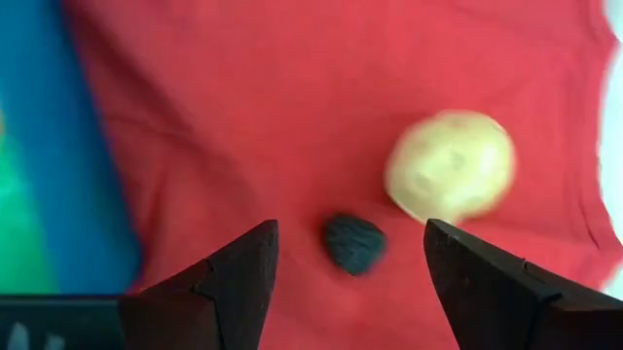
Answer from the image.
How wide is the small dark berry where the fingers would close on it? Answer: 1.1 in.
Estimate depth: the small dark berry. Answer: 5.5 in.
